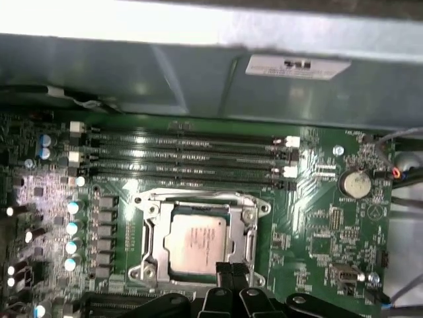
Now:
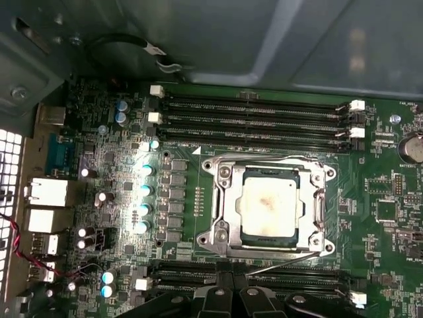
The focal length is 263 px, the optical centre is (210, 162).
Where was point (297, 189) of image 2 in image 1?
[227, 226]
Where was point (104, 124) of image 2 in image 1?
[31, 158]
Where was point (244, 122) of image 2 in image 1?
[175, 155]
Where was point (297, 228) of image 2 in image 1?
hidden
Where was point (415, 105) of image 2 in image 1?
[362, 135]
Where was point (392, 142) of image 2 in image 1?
[334, 175]
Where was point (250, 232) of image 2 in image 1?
[178, 268]
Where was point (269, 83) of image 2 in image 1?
[201, 114]
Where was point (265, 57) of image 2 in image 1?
[181, 100]
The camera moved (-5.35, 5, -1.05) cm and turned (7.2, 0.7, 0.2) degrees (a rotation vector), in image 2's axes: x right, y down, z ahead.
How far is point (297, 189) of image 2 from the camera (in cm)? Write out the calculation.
In image 1: (227, 226)
Lens distortion: small
With the camera's turn undone = (227, 226) rotated by (-7.2, -0.7, -0.2) degrees = (225, 262)
Disparity in y = 262 − 189 = 73 px
Pixels from centre = 262 − 162 = 100 px
Depth = (focal length × move down − pixels from centre × move ahead) ÷ disparity = (263 × 5 − 100 × (-1.05)) ÷ 73 = (1315 − (-105)) ÷ 73 = 1420 ÷ 73 = 19.5 cm
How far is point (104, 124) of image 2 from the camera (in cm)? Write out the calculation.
In image 1: (31, 158)
Lens distortion: small
With the camera's turn undone = (31, 158) rotated by (-7.2, -0.7, -0.2) degrees = (25, 192)
Disparity in x = 25 − 104 = -79 px
Pixels from centre = 25 − 210 = -185 px
Depth = (focal length × move right − pixels from centre × move ahead) ÷ disparity = (263 × (-5.35) − (-185) × (-1.05)) ÷ (-79) = (-1407.05 − 194.25) ÷ (-79) = -1601.3 ÷ (-79) = 20.3 cm
